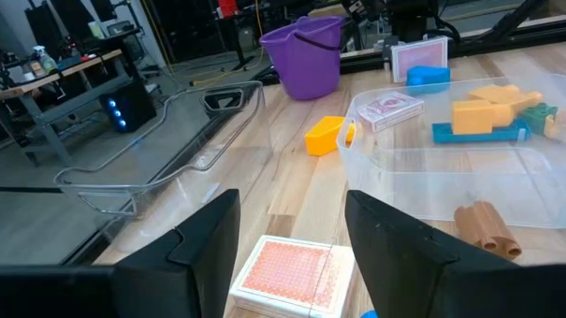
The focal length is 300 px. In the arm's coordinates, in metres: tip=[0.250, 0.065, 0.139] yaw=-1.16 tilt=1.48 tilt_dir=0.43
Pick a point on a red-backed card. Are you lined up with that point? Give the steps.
Red-backed card: at (289, 273)
Where the gripper would land if lowered vertically: below the image
Offset right in the image ~ -0.029 m
Offset up in the image ~ 0.093 m
Image right, in the arm's axes = (cos(yaw), sin(yaw)) = (cos(-1.16), sin(-1.16)) = (0.399, -0.917)
Image up, in the arm's axes = (-sin(yaw), cos(yaw)) = (0.917, 0.399)
Move = offset right * image right + offset up * image up = -0.029 * (0.399, -0.917) + 0.093 * (0.917, 0.399) = (0.074, 0.064) m
Goal = tip + move = (0.250, 0.065) + (0.074, 0.064) = (0.324, 0.129) m
Length of the move = sqrt(0.074**2 + 0.064**2) = 0.098 m
Lined up (within 0.02 m)? 0.098 >= 0.02, so no
